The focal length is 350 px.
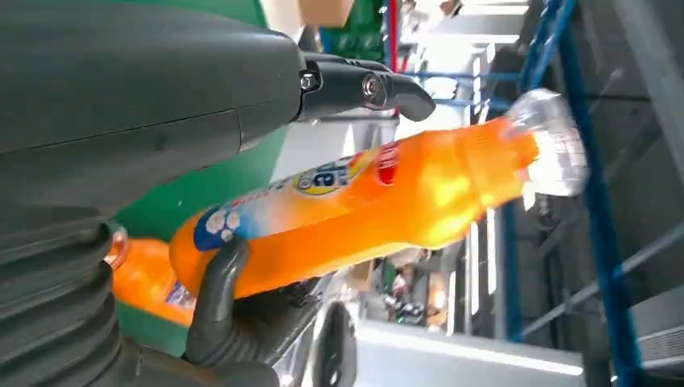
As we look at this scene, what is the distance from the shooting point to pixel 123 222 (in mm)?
411

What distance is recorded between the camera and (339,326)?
192.8 centimetres

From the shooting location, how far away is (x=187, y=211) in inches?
21.11
